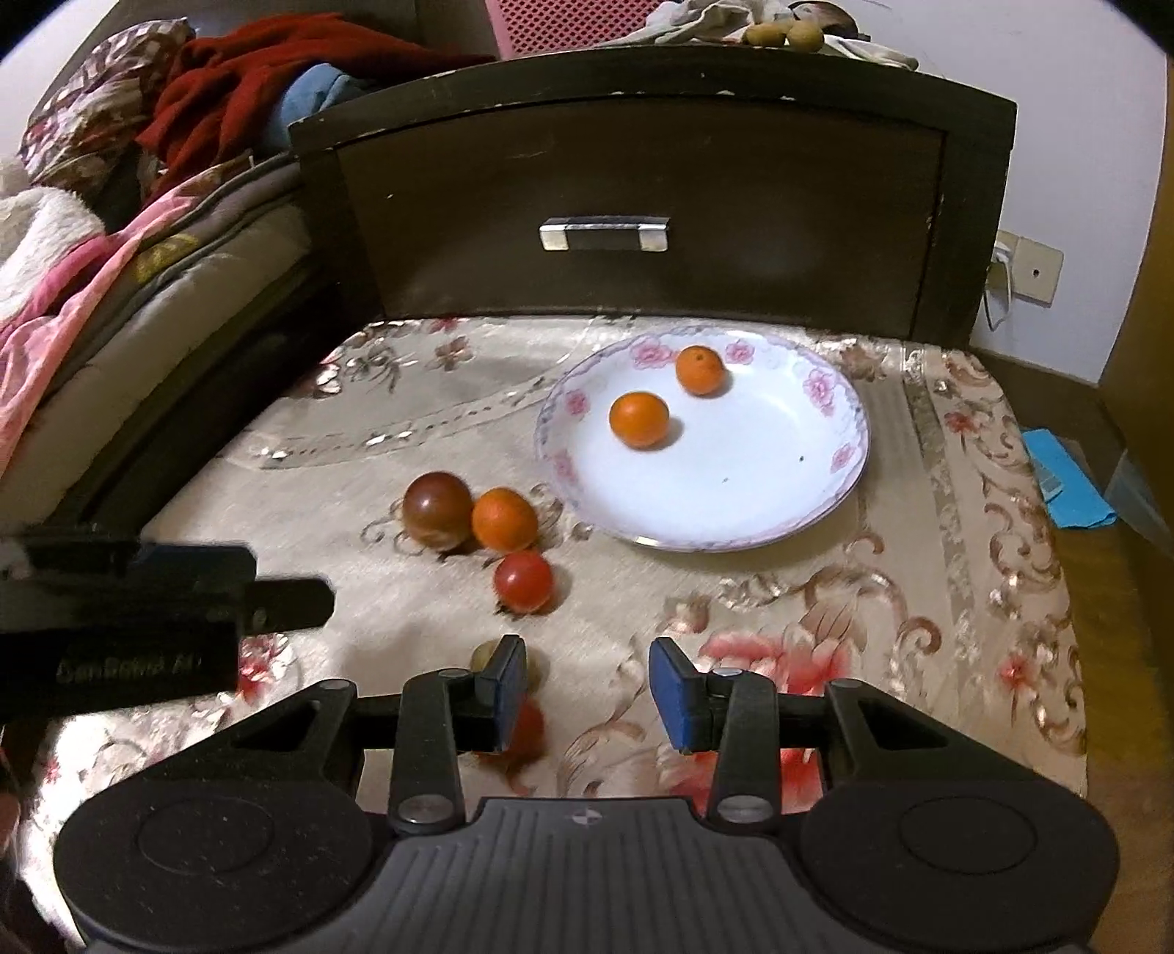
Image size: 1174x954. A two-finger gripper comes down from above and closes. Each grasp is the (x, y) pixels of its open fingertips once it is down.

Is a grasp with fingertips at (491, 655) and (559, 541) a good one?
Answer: No

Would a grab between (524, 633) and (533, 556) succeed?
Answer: Yes

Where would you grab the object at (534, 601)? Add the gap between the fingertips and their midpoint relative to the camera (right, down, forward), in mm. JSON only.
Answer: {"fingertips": [[489, 624], [563, 559]], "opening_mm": 49, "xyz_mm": [-31, 36, 261]}

